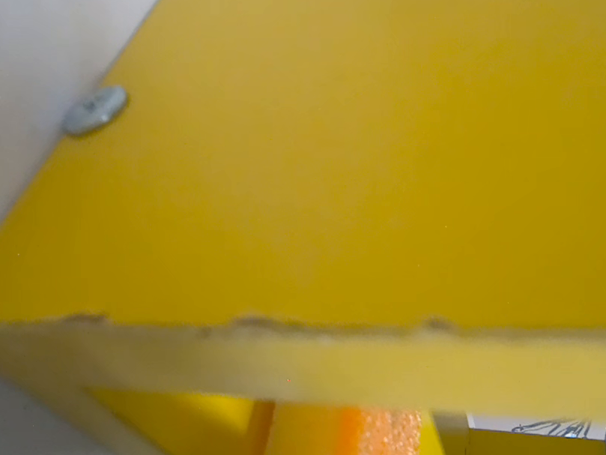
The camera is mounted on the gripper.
I'd like the distance from the camera to the point at x=5, y=130.
=> Estimated at 2.7 inches.
Say the depth of the point at x=46, y=170.
=> That's 2.9 inches.
Tell me the distance between the camera and the point at x=19, y=384.
=> Roughly 2.6 inches from the viewpoint.
What is the depth separation between the point at x=320, y=265 and the point at x=320, y=19, the farther of the two?
=> Around 1.1 inches deeper.
Give the depth of the point at x=39, y=408 relative to the camera.
=> Around 2.8 inches.
Estimate the distance that separates the point at x=320, y=265 and the point at x=46, y=170.
=> My estimate is 2.0 inches.
Straight-line distance, the point at x=39, y=408 to the point at x=5, y=130?
=> Close to 1.5 inches.
